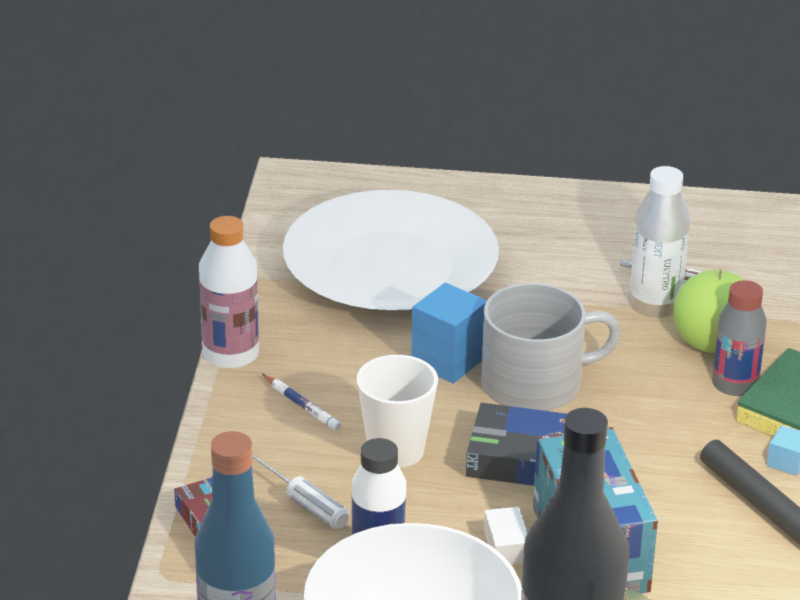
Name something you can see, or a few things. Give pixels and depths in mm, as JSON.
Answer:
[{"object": "plate", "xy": [389, 248], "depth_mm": 2363}, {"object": "pen", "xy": [304, 403], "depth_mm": 2149}]

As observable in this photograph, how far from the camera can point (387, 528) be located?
75.94 inches

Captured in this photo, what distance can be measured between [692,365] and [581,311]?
0.135m

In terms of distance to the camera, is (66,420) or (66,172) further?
(66,172)

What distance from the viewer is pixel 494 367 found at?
215.0cm

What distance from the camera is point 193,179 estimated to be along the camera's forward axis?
3.622m

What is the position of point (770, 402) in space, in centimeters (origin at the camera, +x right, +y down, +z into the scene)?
(33.0, 9.1, 213.3)

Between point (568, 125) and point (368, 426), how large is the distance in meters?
1.763

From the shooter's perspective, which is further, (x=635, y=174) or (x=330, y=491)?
(x=635, y=174)

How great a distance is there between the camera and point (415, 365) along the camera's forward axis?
208.9 centimetres

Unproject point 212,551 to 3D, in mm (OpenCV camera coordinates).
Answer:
(-139, 186, 1773)

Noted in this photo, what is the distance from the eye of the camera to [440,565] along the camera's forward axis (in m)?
1.936

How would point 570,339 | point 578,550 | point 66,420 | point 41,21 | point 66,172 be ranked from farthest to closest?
1. point 41,21
2. point 66,172
3. point 66,420
4. point 570,339
5. point 578,550

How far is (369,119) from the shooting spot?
3.774 meters

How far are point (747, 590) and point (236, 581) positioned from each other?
0.448 m

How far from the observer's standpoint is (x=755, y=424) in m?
2.135

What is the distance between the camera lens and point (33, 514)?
9.768 ft

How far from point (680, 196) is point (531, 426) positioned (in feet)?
0.934
